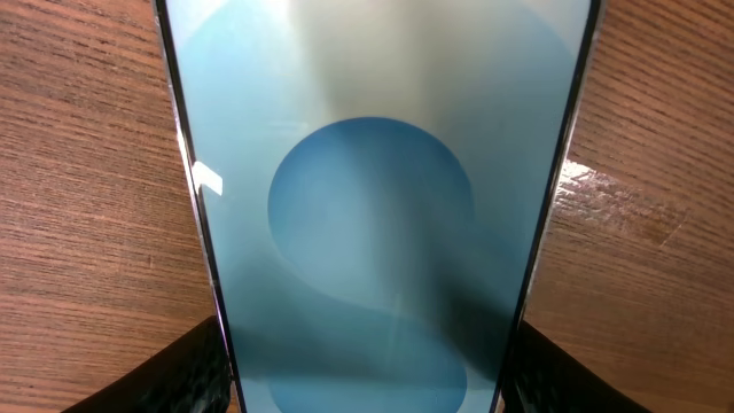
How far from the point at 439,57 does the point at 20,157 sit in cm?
11.1

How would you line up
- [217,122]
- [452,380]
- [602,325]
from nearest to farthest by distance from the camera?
[217,122] → [452,380] → [602,325]

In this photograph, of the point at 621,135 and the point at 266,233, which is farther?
the point at 621,135

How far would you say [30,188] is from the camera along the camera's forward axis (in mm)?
102

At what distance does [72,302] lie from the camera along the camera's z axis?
11.9 cm

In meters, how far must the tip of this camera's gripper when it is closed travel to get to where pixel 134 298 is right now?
0.080

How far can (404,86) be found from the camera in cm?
6.2

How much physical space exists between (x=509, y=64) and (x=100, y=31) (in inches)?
3.68

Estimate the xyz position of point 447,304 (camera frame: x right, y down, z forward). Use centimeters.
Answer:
(1.7, 2.0, 7.8)

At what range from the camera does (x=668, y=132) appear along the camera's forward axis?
12.2 cm

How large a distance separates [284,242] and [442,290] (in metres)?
0.033

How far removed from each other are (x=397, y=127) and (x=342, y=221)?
0.79 inches

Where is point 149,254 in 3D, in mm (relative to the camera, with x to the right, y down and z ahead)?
(-68, 15, 115)

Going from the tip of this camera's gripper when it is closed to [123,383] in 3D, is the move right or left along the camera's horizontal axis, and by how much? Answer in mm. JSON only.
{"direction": "left", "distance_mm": 39}

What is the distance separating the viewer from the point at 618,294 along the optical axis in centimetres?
15.2

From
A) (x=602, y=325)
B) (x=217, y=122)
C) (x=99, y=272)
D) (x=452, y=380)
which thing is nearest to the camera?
(x=217, y=122)

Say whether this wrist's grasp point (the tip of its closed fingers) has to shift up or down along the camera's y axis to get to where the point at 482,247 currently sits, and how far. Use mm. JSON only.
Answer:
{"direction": "up", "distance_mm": 26}

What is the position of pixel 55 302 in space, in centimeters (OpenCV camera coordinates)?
(-10.0, 3.0, 11.8)

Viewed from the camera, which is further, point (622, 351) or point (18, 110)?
point (622, 351)

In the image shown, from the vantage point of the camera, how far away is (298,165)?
67 mm

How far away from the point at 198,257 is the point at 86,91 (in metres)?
0.055

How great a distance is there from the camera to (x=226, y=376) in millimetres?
89

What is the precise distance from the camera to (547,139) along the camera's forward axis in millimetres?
66

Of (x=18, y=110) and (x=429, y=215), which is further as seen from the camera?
(x=18, y=110)

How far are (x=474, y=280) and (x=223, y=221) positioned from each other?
51 mm

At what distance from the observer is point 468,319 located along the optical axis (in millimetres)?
80

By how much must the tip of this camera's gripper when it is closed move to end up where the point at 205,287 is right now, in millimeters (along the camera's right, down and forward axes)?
(-53, -7, 28)
